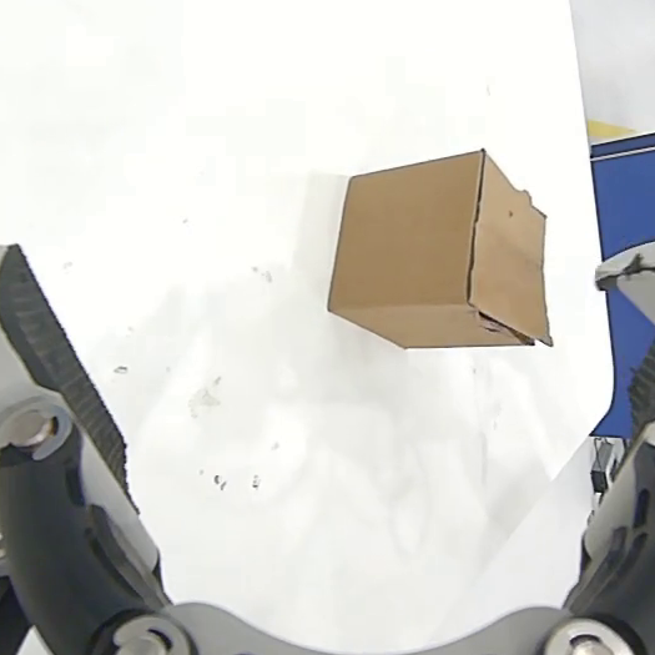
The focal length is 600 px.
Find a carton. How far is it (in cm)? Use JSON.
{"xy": [411, 267], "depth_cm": 28.8}
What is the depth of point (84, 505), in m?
0.071
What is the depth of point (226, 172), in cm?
26.1
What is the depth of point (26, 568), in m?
0.064
